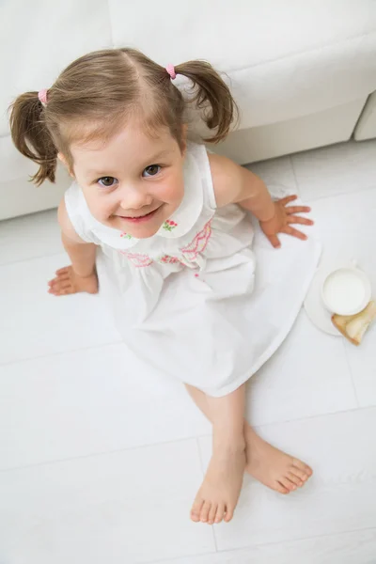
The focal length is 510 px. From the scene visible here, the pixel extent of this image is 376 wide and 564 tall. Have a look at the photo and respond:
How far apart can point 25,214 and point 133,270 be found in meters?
0.42

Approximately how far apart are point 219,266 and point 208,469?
1.38ft

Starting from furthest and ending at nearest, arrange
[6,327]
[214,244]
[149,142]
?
1. [6,327]
2. [214,244]
3. [149,142]

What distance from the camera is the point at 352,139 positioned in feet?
3.94

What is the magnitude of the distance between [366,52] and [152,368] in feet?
2.47

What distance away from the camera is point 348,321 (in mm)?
1068

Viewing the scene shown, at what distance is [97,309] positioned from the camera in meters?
1.22

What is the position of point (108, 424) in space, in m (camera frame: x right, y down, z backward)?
(-0.18, 0.32, -1.17)

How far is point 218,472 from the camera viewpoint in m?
1.04

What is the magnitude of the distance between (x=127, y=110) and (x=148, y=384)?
0.68 m

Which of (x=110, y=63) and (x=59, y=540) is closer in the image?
(x=110, y=63)

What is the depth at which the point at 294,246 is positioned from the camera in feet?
3.76

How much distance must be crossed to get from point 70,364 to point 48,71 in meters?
0.66

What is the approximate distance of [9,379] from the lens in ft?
4.01

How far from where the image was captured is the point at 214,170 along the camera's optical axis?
0.87 m

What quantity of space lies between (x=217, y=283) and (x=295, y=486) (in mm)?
435

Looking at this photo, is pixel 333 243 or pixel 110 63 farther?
pixel 333 243

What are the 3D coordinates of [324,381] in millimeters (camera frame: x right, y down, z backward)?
(296, 214, -1110)

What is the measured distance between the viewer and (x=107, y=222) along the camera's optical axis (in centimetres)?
77

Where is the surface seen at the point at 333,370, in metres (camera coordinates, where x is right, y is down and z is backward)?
(0.31, 0.19, -1.11)

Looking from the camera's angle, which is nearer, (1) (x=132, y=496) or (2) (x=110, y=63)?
(2) (x=110, y=63)

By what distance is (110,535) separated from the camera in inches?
43.8

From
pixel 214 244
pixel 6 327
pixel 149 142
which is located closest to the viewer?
pixel 149 142
